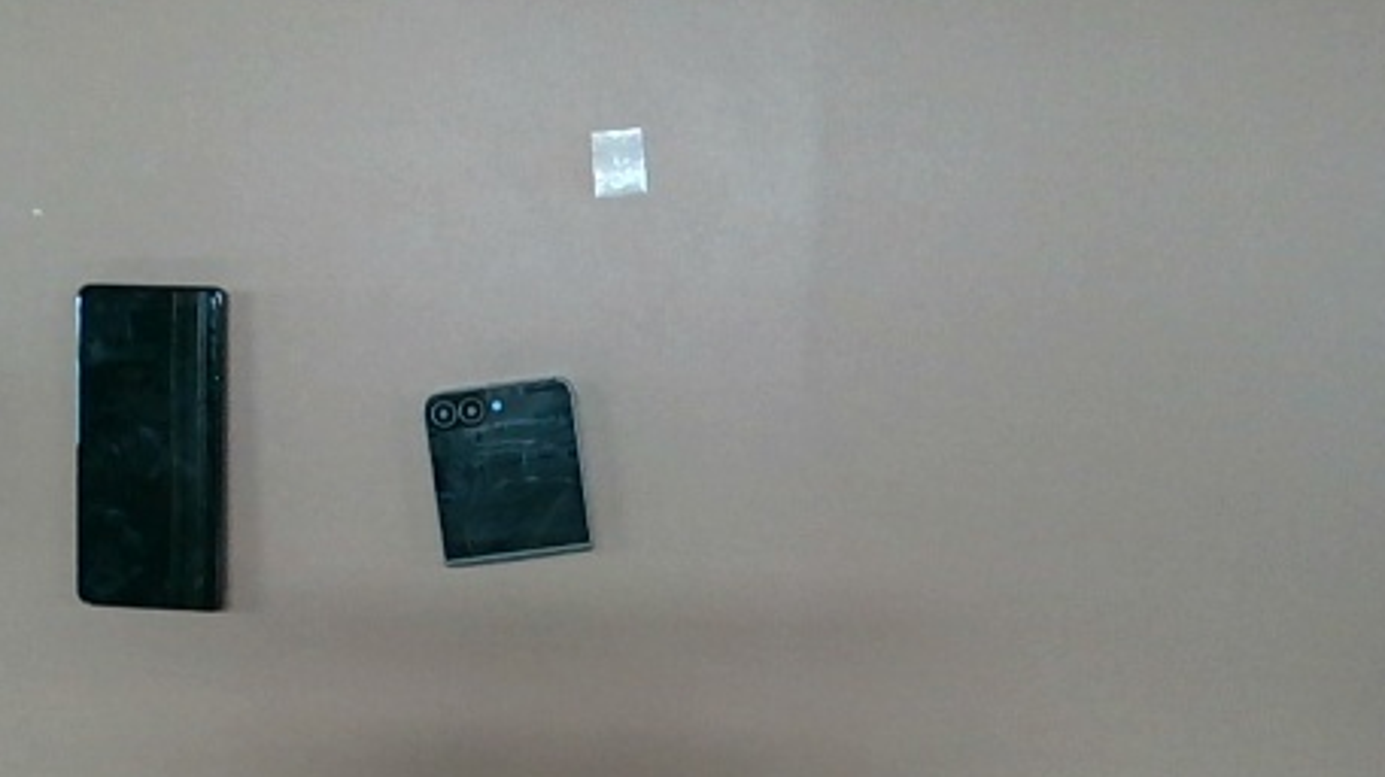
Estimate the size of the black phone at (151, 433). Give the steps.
Actual size ≈ 15.5 cm
Opposite edges: (151, 286), (151, 608)
Size in the image = 608 − 286 = 322 px
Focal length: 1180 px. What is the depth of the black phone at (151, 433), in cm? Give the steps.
Depth = focal length × actual size / size in the image = 1180 × 15.5 / 322 = 56.8 cm
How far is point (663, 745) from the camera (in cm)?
57.8
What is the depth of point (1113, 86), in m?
0.528
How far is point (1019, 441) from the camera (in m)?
0.552
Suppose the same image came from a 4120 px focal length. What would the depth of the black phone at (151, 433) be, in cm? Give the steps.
Depth = focal length × actual size / size in the image = 4120 × 15.5 / 322 = 198.3 cm
